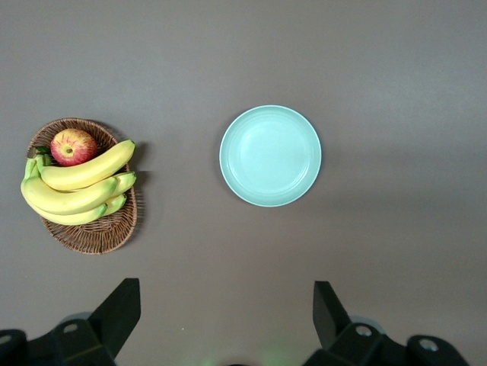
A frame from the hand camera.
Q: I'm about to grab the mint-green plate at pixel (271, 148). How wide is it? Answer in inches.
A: 7.8 in
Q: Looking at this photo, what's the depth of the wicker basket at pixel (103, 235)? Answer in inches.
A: 24.8 in
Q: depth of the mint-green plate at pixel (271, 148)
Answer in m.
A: 0.592 m
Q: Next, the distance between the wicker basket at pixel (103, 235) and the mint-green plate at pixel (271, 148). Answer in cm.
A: 40.1 cm
